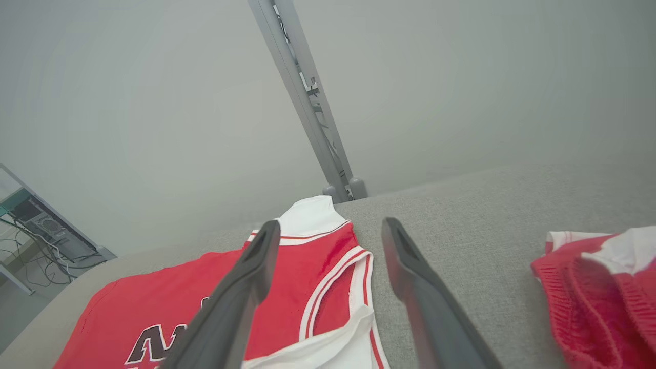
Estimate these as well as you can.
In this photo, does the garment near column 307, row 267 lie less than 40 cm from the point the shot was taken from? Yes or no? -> Yes.
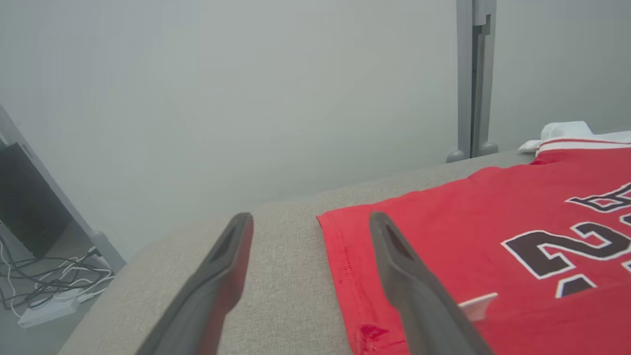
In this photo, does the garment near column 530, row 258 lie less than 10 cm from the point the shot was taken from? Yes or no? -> No.
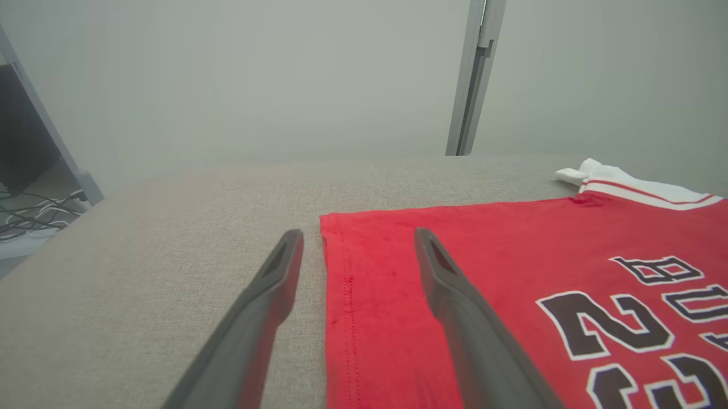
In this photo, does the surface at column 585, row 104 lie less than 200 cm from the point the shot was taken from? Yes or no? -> Yes.
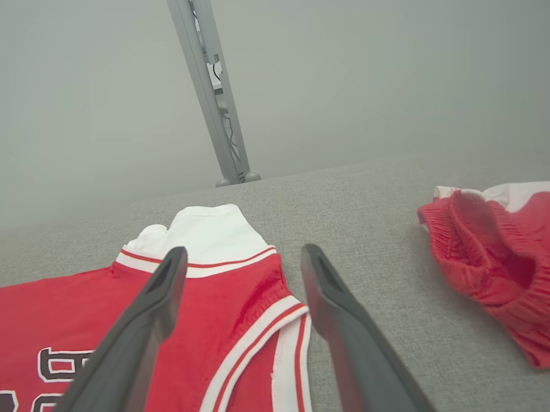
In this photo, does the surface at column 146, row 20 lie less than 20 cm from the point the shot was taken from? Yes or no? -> No.
